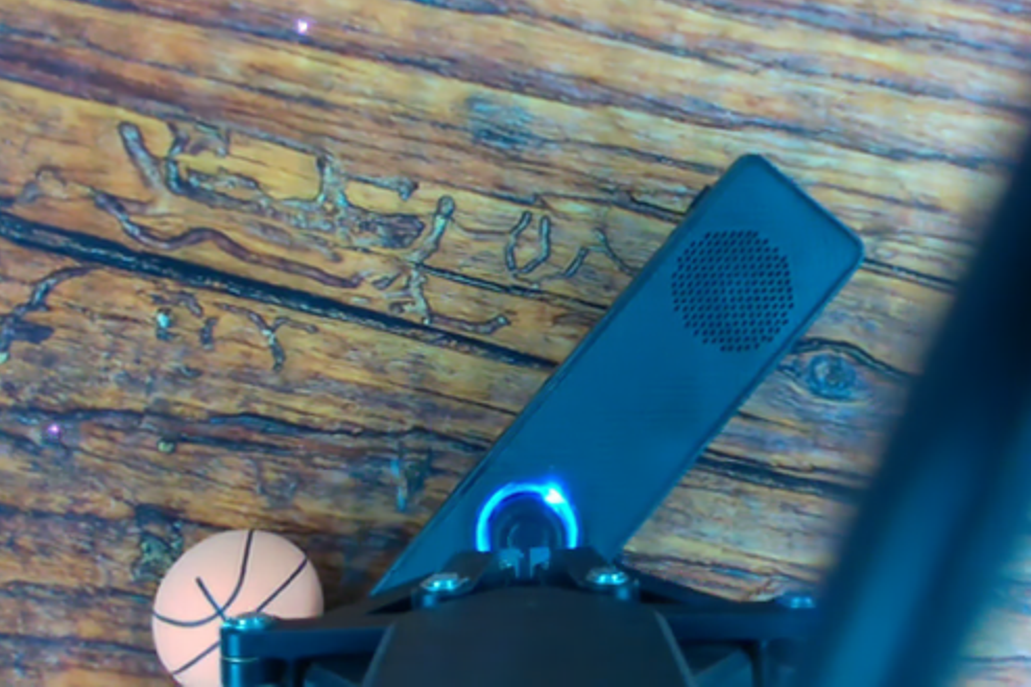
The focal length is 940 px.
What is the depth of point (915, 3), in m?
0.397
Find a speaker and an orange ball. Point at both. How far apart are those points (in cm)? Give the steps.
Speaker: pixel (614, 429), depth ≈ 33.9 cm
Orange ball: pixel (243, 575), depth ≈ 33.4 cm
Offset across the image ≈ 14.1 cm
Depth offset = 33.9 - 33.4 = 0.5 cm
Distance = √(offset across the image² + depth offset²) = √(14.1² + 0.5²) = 14.1 cm
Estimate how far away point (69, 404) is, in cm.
37.7
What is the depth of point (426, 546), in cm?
33.6
